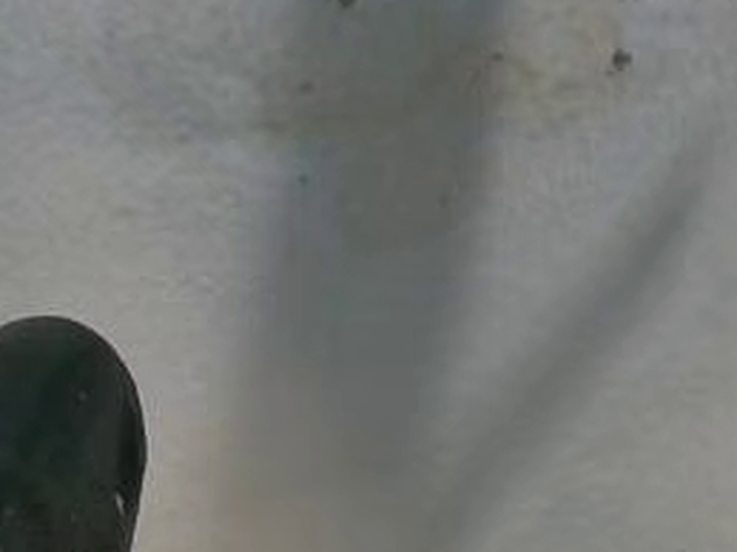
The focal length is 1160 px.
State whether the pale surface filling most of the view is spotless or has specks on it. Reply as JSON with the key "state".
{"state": "has specks on it"}
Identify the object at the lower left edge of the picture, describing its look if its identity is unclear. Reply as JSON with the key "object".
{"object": "dark rounded tip, probably a gripper finger"}
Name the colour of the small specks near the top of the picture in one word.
Black
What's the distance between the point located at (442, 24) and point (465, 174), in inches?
1.4
